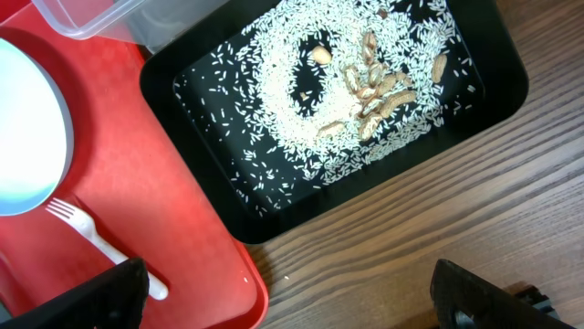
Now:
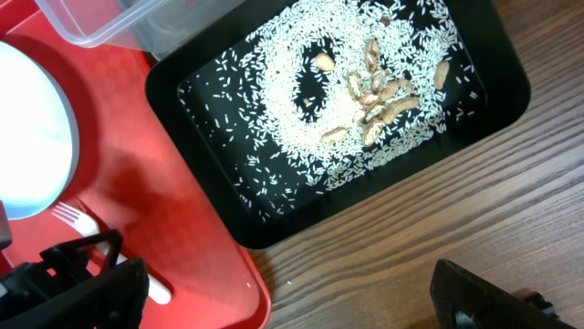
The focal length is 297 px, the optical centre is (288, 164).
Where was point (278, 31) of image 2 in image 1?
[275, 24]
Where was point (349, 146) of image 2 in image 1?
[346, 140]
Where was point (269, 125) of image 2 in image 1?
[266, 119]
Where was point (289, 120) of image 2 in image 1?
[286, 114]
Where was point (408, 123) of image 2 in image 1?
[405, 117]
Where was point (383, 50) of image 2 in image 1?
[380, 43]
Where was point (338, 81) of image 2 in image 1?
[335, 75]
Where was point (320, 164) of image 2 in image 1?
[317, 159]
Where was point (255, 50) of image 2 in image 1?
[252, 43]
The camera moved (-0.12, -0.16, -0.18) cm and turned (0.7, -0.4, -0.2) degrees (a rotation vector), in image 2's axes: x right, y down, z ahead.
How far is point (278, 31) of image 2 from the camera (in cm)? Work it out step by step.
In image 1: (275, 24)
Lens distortion: small
With the camera's turn undone = (275, 24) rotated by (-0.7, 0.4, 0.2) degrees = (278, 28)
Disparity in y = 28 − 31 = -3 px, too small to triangulate
Depth by eye ≈ 26.8 cm
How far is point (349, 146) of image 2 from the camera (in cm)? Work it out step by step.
In image 1: (346, 140)
Lens distortion: small
With the camera's turn undone = (346, 140) rotated by (-0.7, 0.4, 0.2) degrees = (348, 144)
Disparity in y = 144 − 146 = -2 px, too small to triangulate
Depth by eye ≈ 28.1 cm
